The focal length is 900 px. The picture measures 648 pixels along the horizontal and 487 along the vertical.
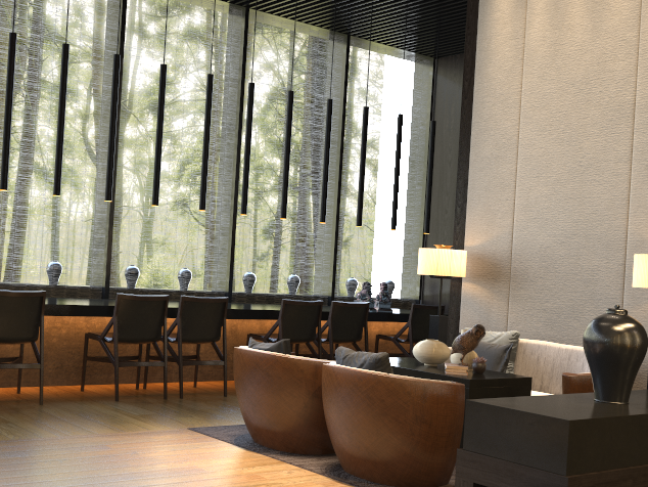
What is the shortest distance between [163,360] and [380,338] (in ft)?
9.17

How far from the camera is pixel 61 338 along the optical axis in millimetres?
7402

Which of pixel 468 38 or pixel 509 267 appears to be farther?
pixel 468 38

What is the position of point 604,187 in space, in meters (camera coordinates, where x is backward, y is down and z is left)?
(-6.49, -0.39, -1.96)

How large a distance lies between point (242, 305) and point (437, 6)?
3766 millimetres

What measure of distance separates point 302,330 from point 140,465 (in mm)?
3466

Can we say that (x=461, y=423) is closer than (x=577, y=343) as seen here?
Yes

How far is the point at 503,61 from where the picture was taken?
725 centimetres

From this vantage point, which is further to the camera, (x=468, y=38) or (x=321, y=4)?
(x=321, y=4)

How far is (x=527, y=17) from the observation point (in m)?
7.10

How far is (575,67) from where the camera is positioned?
22.1 ft

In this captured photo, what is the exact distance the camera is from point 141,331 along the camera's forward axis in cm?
706

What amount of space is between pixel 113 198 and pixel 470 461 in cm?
567

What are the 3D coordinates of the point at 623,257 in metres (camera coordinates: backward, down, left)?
(-6.34, 0.10, -2.05)

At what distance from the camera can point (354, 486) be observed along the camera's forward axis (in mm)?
4638

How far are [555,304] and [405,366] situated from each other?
5.12ft

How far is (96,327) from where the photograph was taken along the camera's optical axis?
761 centimetres

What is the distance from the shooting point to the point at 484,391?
536 centimetres

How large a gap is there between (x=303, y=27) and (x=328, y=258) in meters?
2.74

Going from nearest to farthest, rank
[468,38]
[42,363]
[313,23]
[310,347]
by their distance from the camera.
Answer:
1. [42,363]
2. [468,38]
3. [310,347]
4. [313,23]

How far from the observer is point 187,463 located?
4.86m

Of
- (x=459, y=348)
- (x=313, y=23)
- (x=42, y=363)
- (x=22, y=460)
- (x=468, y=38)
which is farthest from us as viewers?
(x=313, y=23)

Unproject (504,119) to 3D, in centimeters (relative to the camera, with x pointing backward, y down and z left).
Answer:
(-721, -97, -140)
